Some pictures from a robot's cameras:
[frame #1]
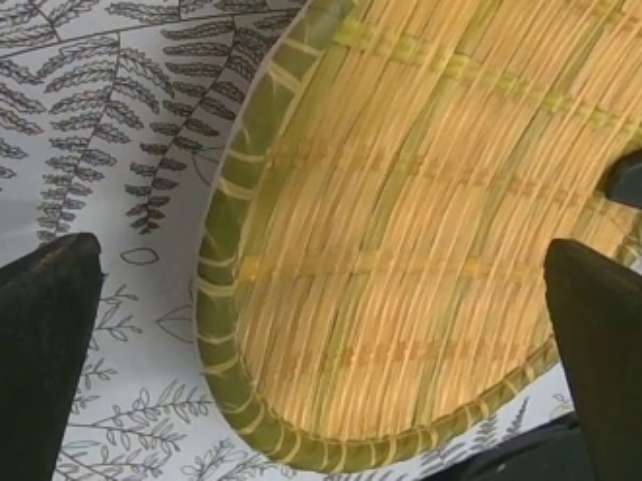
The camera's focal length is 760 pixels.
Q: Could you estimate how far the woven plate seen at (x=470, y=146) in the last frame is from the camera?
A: 20.1 cm
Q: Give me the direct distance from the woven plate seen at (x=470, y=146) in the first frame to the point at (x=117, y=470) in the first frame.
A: 12.9 cm
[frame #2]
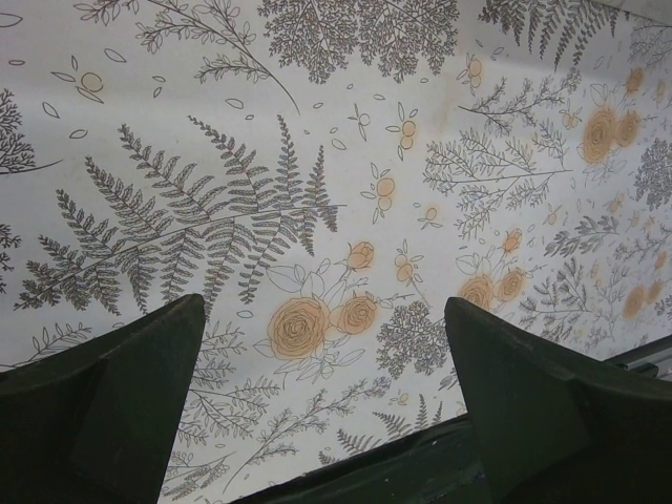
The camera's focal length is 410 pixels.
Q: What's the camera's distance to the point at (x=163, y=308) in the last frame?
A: 12.6 cm
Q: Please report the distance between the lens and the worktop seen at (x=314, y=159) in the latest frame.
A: 22.0 cm
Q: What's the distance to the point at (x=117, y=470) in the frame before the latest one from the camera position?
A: 21.2 cm
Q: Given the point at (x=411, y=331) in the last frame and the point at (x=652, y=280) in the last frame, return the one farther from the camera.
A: The point at (x=652, y=280) in the last frame
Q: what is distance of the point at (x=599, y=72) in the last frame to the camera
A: 31.0 cm
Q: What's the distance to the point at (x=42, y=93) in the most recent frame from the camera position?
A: 15.8 cm
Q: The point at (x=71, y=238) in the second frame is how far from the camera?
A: 17.6 cm
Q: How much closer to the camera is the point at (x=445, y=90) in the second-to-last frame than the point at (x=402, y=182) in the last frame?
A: 6.9 cm
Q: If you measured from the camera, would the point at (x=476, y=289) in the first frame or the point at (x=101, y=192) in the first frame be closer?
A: The point at (x=101, y=192) in the first frame
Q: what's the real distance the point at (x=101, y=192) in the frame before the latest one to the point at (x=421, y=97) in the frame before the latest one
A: 7.7 cm
